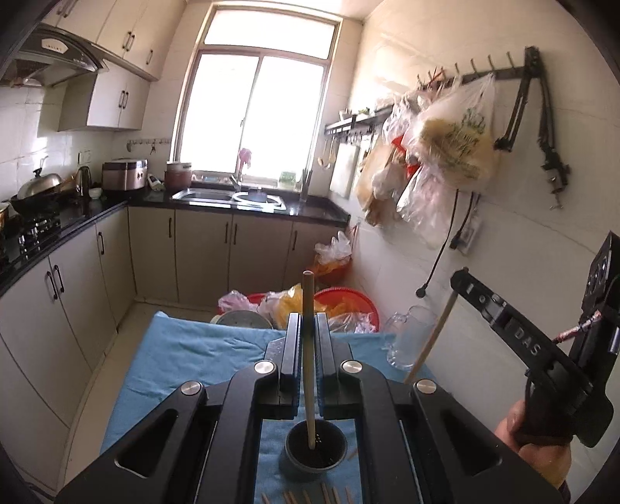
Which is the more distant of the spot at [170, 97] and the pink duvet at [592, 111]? I can't answer that: there isn't a pink duvet in the photo.
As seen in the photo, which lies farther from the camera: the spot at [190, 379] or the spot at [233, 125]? the spot at [233, 125]
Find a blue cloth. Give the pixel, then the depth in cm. [186, 356], 42.7 cm
